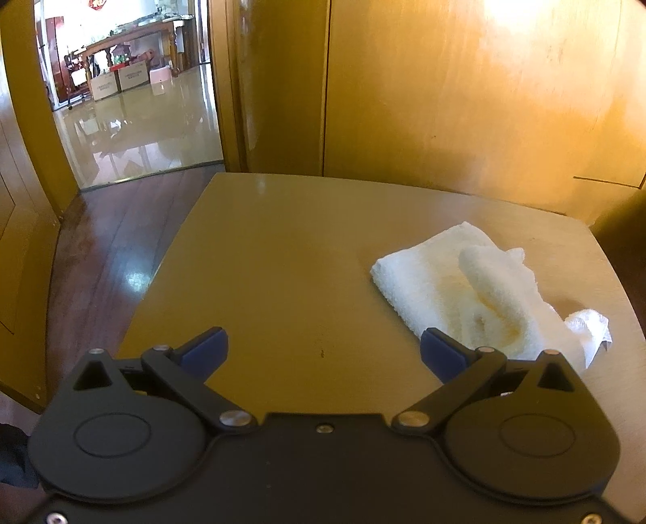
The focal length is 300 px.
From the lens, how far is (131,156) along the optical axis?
181.6 cm

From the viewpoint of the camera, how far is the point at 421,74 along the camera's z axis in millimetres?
362

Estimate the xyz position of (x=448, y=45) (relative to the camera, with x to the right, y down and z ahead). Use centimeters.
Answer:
(17.7, -32.1, 31.8)

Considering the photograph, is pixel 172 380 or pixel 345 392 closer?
pixel 172 380

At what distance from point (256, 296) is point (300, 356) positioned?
0.249 ft

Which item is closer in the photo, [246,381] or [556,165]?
[246,381]

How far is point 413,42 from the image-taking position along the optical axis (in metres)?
0.33

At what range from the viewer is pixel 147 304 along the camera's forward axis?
264 millimetres

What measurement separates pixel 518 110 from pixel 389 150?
0.796 feet

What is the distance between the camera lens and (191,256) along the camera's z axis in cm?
31.2

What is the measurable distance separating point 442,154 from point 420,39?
0.20m

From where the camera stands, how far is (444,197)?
41.5 centimetres

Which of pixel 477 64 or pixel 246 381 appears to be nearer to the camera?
pixel 246 381

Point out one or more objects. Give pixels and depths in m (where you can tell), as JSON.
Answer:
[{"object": "doorway", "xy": [133, 101]}, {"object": "white towel", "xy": [472, 286]}, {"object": "small wooden table", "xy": [275, 250], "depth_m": 0.323}]

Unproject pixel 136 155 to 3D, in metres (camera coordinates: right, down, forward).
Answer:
(-1.426, -0.839, 1.820)

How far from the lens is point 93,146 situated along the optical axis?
175.3 cm

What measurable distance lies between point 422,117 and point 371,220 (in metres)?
0.21

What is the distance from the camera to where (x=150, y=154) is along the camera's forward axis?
1836 mm
